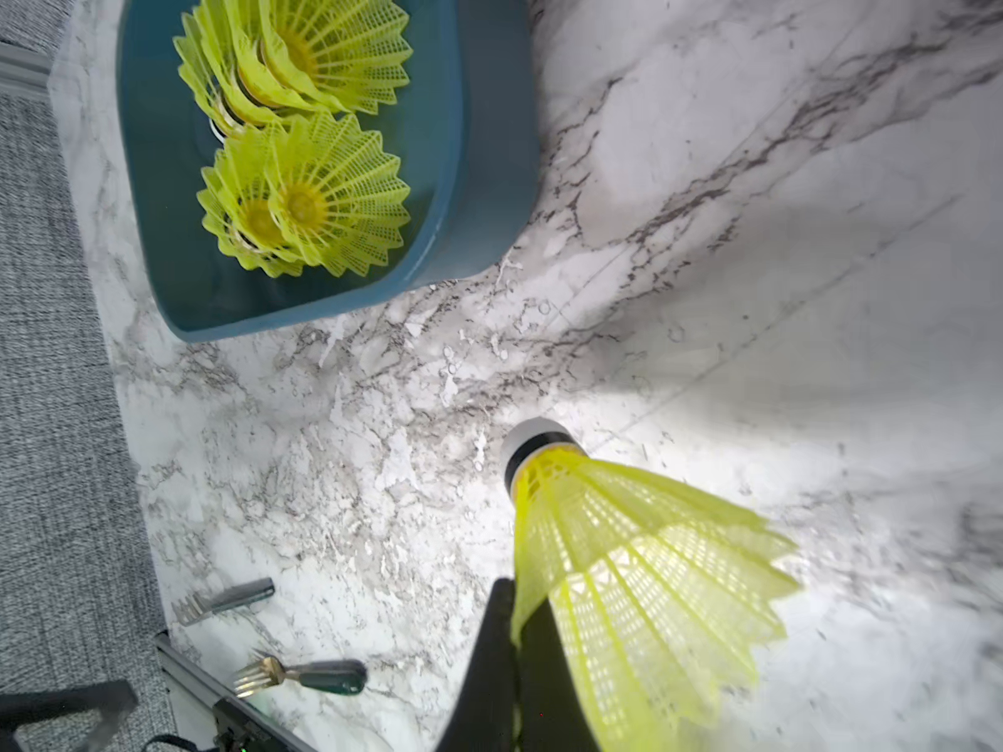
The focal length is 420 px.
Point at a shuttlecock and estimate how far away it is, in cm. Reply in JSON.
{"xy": [338, 194], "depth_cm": 22.2}
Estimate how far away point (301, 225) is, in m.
0.203
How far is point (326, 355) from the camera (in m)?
0.273
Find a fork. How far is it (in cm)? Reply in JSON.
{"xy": [338, 677], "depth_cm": 30.2}
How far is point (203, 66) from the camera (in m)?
0.207
